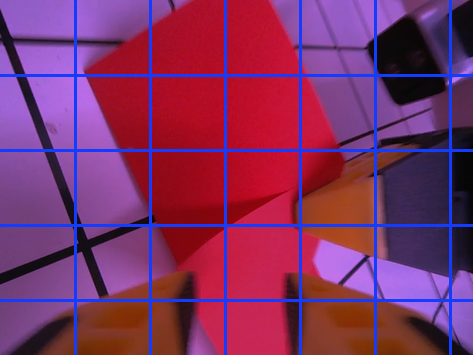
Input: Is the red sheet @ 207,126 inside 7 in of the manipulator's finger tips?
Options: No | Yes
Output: Yes
